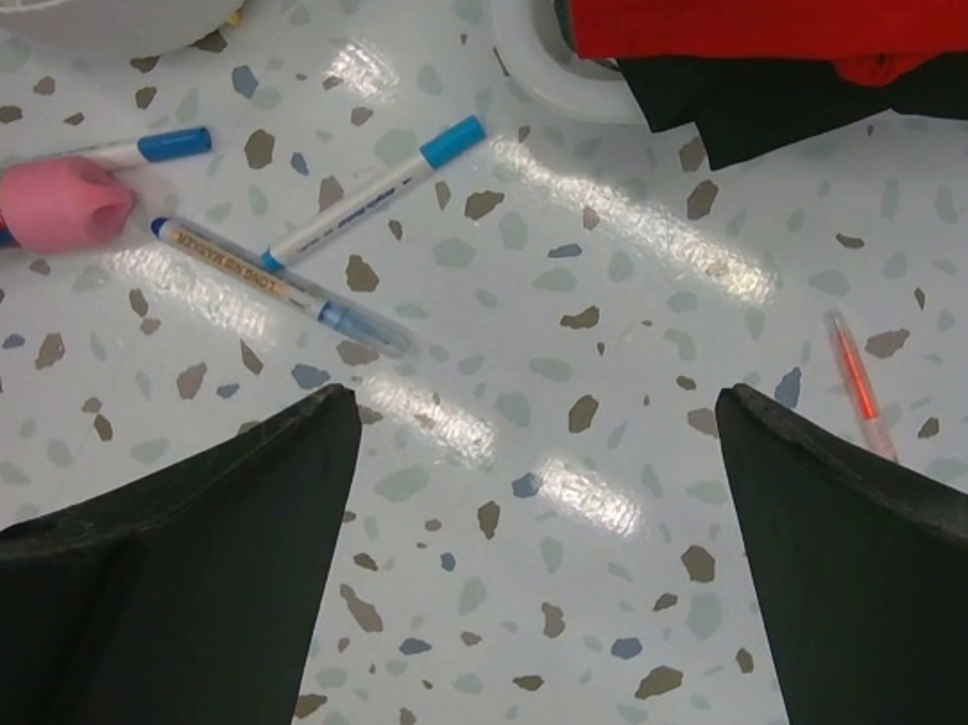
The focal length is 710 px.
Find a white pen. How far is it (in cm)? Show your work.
Position in the image: (290, 247)
Opposite edges: (263, 266), (481, 125)
Span in the image = √((481 - 263)² + (266 - 125)²) = 260 px
True span ≈ 12.3 cm
Depth = focal length × true span / span in the image = 710 × 12.3 / 260 = 33.6 cm
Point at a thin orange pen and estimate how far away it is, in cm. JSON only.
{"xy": [875, 434], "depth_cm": 34.4}
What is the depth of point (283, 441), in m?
0.11
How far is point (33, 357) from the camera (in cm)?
34.9
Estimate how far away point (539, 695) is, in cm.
36.4
